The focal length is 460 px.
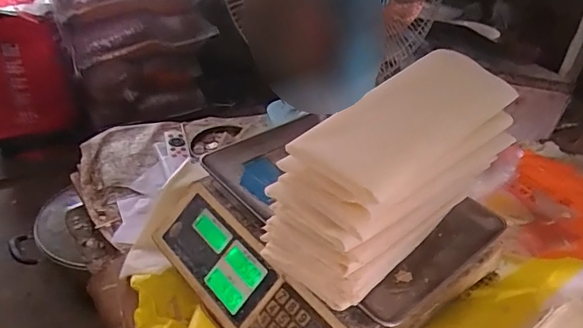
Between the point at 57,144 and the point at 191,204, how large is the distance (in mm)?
1118

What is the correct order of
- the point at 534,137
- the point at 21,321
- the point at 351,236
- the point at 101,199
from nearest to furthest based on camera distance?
the point at 351,236 → the point at 101,199 → the point at 534,137 → the point at 21,321

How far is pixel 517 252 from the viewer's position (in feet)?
2.09

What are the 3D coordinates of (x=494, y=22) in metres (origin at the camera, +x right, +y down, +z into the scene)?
(0.594, -0.415, 1.328)

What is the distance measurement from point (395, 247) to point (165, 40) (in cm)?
135.3

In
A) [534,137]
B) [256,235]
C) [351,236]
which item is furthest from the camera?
[534,137]

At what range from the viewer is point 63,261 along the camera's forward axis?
0.99 metres

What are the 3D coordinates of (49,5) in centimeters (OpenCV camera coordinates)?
(-73.0, -48.0, 145.4)

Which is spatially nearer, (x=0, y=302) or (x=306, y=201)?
(x=306, y=201)

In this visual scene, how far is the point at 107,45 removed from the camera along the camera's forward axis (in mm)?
1567

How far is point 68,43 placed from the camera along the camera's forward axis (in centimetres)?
155.9

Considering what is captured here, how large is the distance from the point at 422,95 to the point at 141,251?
1.469 ft

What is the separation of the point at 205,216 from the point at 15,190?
1141mm

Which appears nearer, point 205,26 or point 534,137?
point 534,137

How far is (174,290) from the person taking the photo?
595 millimetres

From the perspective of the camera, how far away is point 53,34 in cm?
152.6

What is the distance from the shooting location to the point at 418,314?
0.47m

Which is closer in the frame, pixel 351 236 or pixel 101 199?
pixel 351 236

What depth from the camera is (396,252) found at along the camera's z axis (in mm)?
465

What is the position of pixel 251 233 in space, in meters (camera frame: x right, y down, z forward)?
(-0.048, 0.085, 0.562)

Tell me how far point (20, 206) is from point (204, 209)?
1.07 m

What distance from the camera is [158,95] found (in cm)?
169.6

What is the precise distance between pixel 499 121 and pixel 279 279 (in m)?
0.29
